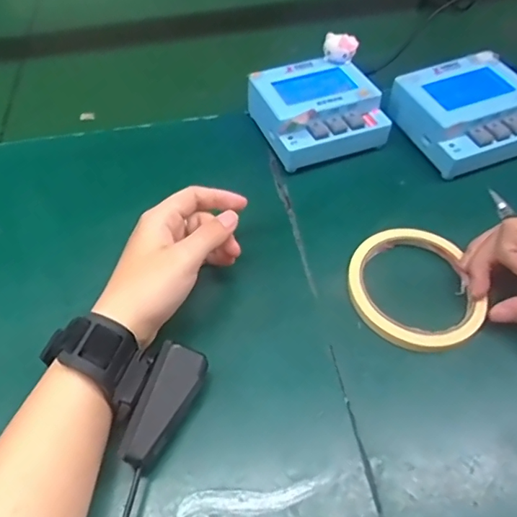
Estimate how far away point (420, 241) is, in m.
0.35
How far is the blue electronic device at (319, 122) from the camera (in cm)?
45.8
